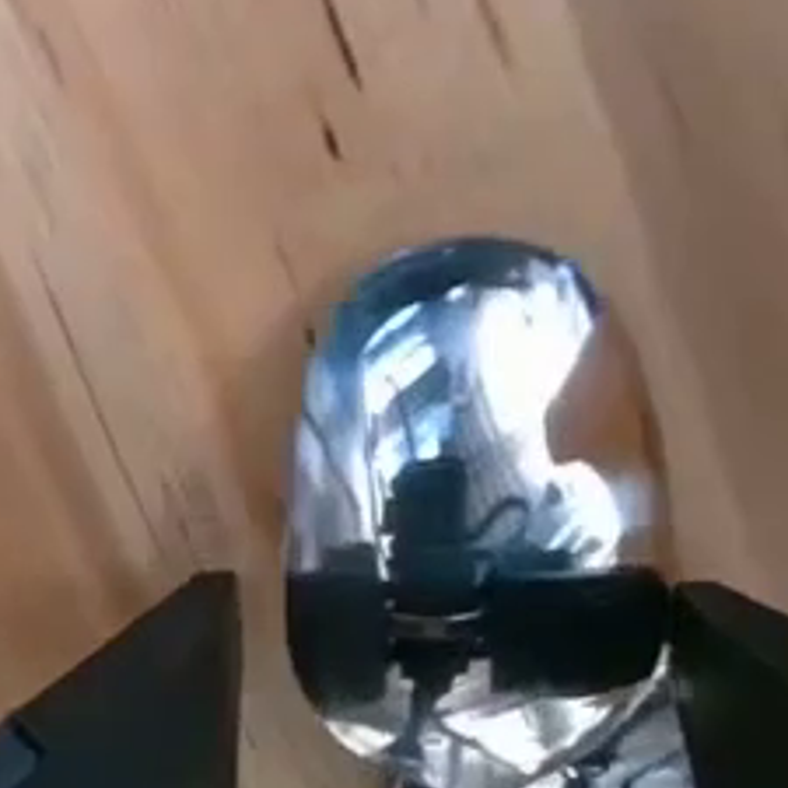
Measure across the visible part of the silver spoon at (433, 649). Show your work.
Physical size ≈ 3.4 cm
Edges: (293, 656), (660, 639)
Size in pixels = √((660 − 293)² + (656 − 639)²) = 367 px
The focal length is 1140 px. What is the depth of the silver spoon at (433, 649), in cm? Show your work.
Depth = focal length × physical size ÷ size in pixels = 1140 × 3.4 ÷ 367 = 10.6 cm
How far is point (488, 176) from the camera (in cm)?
10.6
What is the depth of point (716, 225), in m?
0.109
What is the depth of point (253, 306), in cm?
10.6
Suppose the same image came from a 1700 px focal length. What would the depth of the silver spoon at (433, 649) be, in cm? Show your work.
Depth = focal length × physical size ÷ size in pixels = 1700 × 3.4 ÷ 367 = 15.7 cm
